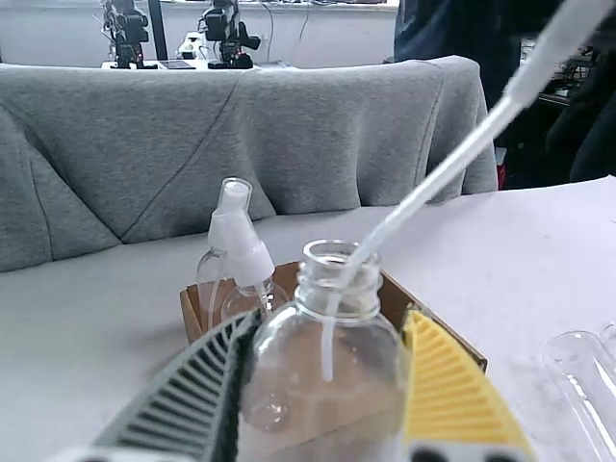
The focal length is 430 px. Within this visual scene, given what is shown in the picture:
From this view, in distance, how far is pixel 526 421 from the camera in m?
0.283

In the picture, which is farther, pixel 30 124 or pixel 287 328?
pixel 30 124

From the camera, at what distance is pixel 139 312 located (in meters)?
0.418

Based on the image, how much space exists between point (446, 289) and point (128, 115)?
0.326 metres

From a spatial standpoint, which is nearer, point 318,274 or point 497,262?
point 318,274

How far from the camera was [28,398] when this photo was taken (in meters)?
0.332

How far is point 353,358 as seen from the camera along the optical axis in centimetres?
10.2

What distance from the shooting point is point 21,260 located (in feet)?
1.510

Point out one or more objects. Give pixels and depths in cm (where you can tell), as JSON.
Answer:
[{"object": "tube", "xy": [433, 178]}, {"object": "open bottle", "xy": [321, 386], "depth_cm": 10.2}]

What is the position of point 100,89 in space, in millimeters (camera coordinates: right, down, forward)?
(-173, -117, 361)

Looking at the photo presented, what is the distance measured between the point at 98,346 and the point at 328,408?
0.343 metres

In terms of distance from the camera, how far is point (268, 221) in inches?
21.56

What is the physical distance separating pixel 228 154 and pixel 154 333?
187mm

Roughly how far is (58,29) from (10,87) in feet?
6.935

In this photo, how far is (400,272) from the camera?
0.434m

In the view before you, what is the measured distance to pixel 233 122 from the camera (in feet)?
1.366

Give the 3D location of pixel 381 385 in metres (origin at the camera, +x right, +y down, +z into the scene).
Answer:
(0.017, 0.036, 0.101)
